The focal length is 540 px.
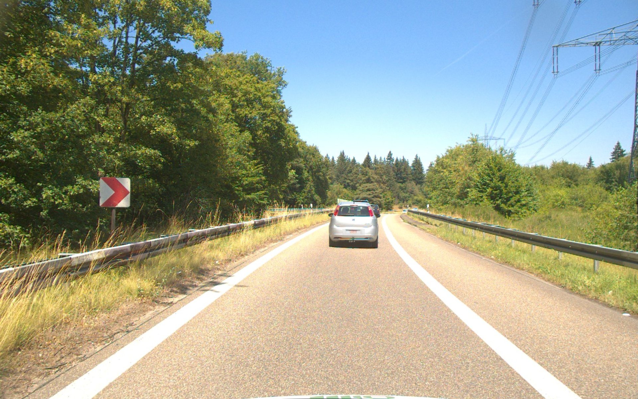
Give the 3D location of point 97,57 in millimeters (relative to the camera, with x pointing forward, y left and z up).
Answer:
(15863, 6696, 3924)

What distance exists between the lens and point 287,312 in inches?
293

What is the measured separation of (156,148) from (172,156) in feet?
8.17

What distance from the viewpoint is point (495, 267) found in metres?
13.2

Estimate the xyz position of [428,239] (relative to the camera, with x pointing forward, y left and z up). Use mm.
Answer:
(23012, -4490, -1760)

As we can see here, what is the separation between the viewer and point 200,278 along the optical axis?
390 inches

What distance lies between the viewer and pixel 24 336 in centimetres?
480

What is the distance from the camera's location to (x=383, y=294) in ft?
29.7

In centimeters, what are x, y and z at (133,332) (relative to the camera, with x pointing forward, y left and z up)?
(604, 215, -146)

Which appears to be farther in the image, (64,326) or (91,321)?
(91,321)

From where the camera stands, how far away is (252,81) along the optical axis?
41441 millimetres

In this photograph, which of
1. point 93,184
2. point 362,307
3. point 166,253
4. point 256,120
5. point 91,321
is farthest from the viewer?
point 256,120

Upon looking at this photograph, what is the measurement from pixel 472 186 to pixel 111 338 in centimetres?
5917

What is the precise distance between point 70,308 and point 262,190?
3623 cm

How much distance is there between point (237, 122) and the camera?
41255 mm

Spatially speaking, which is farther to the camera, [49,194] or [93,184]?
[93,184]

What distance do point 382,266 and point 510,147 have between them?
199ft

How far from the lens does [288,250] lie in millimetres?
16431

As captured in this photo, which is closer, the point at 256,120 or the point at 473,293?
the point at 473,293

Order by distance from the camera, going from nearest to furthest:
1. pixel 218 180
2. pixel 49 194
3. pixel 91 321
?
pixel 91 321
pixel 49 194
pixel 218 180

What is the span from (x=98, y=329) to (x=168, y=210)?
23.2 meters

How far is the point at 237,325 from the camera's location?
6.48m

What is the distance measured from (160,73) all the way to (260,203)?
692 inches
